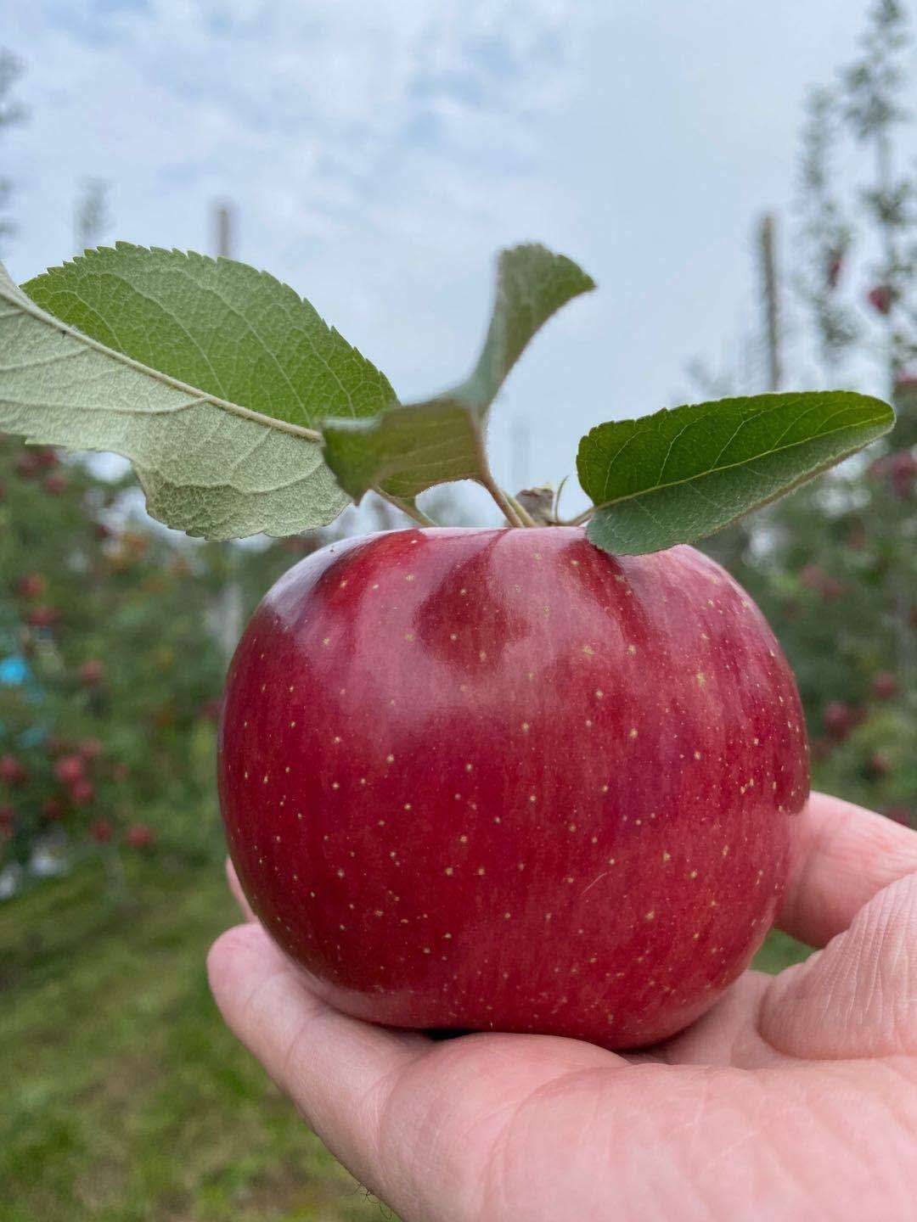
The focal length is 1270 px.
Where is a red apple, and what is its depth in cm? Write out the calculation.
Position in the image: (513, 781)
Edges: (224, 727), (786, 830)
Span in the image = sqrt((786 - 224)^2 + (830 - 727)^2) = 571 px
True span ≈ 8.2 cm
Distance = focal length * true span / span in the image = 1270 * 8.2 / 571 = 18.2 cm
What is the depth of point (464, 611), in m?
0.180
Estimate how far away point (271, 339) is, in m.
0.188
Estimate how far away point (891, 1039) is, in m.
0.195
